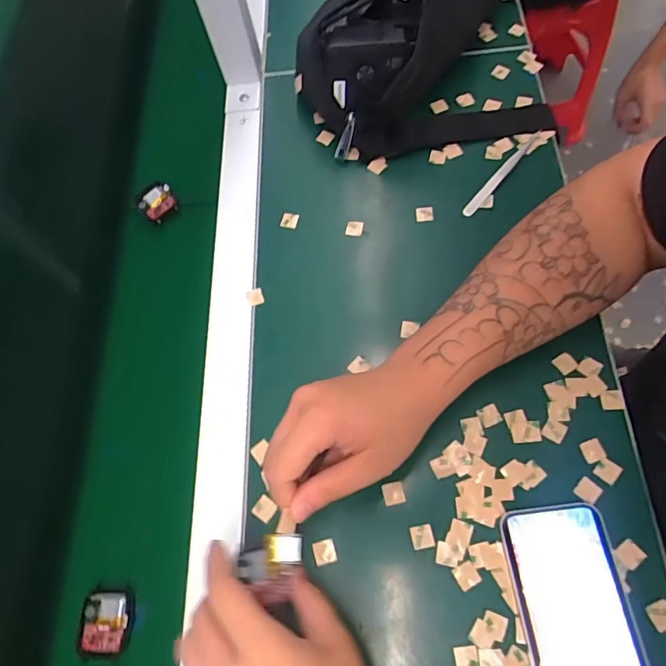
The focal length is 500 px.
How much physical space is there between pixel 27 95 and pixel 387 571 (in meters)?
0.907

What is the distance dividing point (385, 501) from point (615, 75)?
5.745 ft

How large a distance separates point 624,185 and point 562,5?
3.122 ft

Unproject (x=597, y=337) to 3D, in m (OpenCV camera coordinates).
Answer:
(0.221, 0.004, 0.417)

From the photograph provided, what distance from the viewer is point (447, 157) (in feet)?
1.668

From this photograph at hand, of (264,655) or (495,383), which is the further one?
(495,383)

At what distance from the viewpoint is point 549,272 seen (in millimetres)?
364

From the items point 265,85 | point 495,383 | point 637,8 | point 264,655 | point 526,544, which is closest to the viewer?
point 264,655

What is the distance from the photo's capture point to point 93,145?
90.5cm

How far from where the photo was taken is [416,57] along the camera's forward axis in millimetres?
466

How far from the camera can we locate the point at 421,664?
33.8 cm

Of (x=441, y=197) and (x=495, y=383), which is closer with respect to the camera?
(x=495, y=383)

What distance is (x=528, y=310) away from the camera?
1.181 ft

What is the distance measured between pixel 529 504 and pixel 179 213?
1.364 feet

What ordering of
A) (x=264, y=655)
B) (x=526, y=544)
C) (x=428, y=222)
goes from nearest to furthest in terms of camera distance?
(x=264, y=655) → (x=526, y=544) → (x=428, y=222)

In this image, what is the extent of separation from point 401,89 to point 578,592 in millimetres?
451

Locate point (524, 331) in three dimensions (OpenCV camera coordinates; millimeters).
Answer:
(140, -1, 366)

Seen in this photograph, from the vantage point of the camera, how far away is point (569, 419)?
1.292ft

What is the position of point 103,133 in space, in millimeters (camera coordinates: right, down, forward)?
(-419, -363, 912)

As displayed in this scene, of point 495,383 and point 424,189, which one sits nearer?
point 495,383

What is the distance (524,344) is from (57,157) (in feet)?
2.802

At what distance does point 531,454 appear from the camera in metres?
0.386

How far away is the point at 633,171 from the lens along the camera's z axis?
373 millimetres
